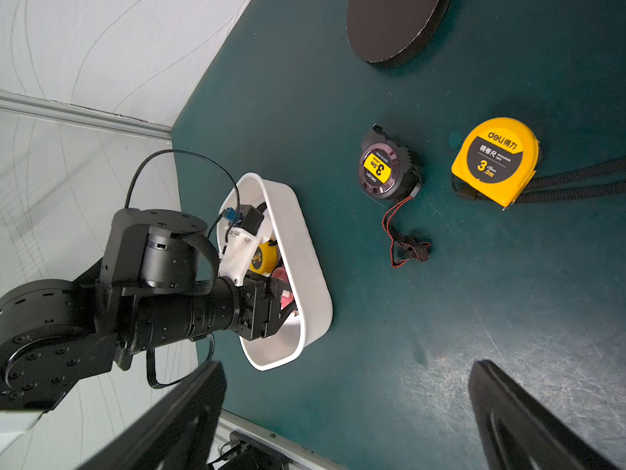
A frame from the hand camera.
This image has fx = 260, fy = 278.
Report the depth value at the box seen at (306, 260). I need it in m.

0.358 m

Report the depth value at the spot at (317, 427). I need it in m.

0.391 m

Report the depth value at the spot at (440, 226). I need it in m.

0.253 m

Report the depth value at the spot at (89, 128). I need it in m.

0.700 m

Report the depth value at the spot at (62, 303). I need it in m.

0.220 m

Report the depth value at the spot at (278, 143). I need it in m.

0.443 m

